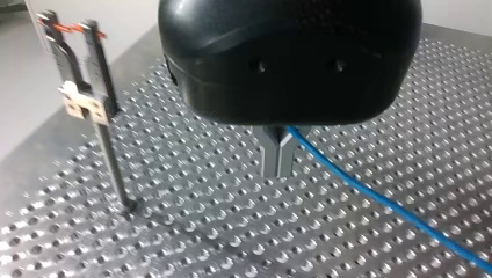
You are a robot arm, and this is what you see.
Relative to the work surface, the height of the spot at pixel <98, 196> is 0 millimetres.
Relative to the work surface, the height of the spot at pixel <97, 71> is 141 millimetres.
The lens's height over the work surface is 263 millimetres.
